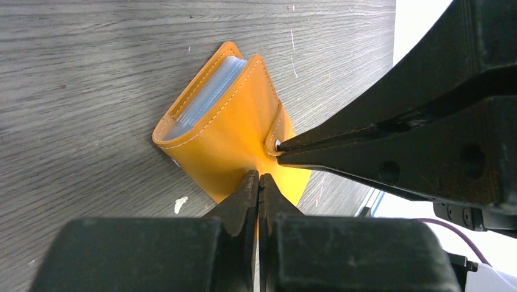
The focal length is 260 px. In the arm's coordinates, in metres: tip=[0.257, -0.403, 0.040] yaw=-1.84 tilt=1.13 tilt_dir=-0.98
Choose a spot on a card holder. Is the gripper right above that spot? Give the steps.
Card holder: at (223, 146)
Spot straight below the gripper: (254, 179)
Gap right in the picture ~ -0.026 m
Gap up in the picture ~ 0.022 m
Picture right, in the arm's axes = (cos(yaw), sin(yaw)) = (cos(-1.84), sin(-1.84)) = (-0.266, -0.964)
Picture up, in the arm's axes = (-sin(yaw), cos(yaw)) = (0.964, -0.266)
Move = gap right * picture right + gap up * picture up = -0.026 * (-0.266, -0.964) + 0.022 * (0.964, -0.266) = (0.028, 0.019) m
Target = tip + move = (0.257, -0.403) + (0.028, 0.019) = (0.285, -0.384) m
Distance to move = sqrt(0.028**2 + 0.019**2) = 0.034 m
Lined up (within 0.02 m)? 0.034 >= 0.02, so no
